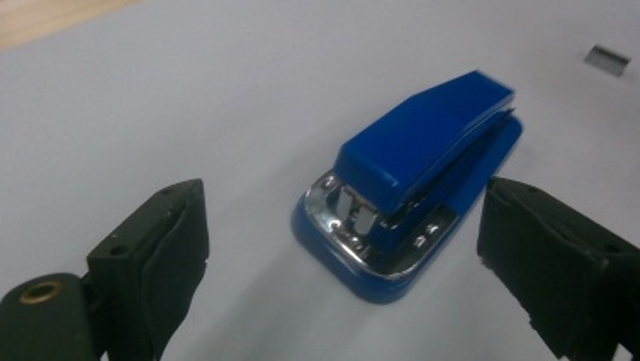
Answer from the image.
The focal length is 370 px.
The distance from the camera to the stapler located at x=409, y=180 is 111 millimeters.
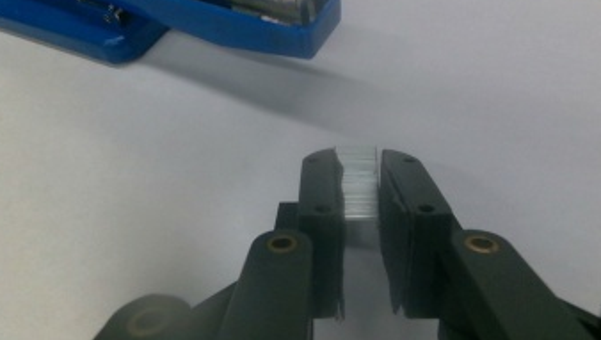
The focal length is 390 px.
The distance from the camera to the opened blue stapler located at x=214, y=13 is 124 millimeters.
